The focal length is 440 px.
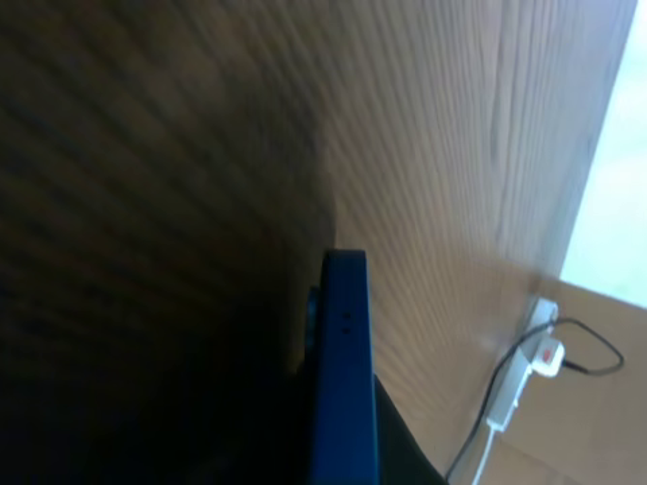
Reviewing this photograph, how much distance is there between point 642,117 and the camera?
547 mm

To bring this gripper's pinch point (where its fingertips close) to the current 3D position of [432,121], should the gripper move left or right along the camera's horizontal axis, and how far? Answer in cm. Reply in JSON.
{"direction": "right", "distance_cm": 2.7}

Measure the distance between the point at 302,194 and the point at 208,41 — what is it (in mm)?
31

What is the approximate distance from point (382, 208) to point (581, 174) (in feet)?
1.856

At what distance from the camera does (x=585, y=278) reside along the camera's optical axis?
3.300 ft

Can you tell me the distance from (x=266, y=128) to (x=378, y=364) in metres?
0.097

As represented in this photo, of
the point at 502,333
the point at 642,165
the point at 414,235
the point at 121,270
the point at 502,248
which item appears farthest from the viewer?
the point at 642,165

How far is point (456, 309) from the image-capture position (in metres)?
0.211

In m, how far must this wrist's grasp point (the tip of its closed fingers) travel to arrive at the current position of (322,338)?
0.033

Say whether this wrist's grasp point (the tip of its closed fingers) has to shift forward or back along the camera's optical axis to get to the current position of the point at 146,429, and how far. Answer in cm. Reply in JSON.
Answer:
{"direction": "back", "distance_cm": 3.1}

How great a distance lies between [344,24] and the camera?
0.229 ft

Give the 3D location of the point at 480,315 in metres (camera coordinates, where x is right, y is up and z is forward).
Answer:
(0.099, -0.046, 0.274)

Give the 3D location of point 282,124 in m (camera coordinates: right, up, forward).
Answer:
(-0.006, 0.018, 0.066)

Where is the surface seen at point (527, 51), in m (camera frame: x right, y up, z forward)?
(0.077, 0.072, 0.162)

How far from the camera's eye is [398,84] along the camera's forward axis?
91 mm

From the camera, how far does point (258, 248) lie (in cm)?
7.1

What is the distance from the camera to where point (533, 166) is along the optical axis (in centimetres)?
25.1

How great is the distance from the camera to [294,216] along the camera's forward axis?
0.077 metres

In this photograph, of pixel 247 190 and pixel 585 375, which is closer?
pixel 247 190

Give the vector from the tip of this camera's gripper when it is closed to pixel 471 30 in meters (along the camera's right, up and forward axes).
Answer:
(0.037, 0.089, 0.017)

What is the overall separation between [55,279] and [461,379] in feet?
0.970

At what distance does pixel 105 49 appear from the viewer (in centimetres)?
4.2

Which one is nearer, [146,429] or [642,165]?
[146,429]

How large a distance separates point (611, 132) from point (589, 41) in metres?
0.396

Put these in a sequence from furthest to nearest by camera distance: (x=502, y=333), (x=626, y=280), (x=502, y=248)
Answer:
(x=626, y=280)
(x=502, y=333)
(x=502, y=248)

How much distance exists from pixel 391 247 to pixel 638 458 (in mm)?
1056

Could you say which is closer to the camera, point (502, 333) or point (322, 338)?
point (322, 338)
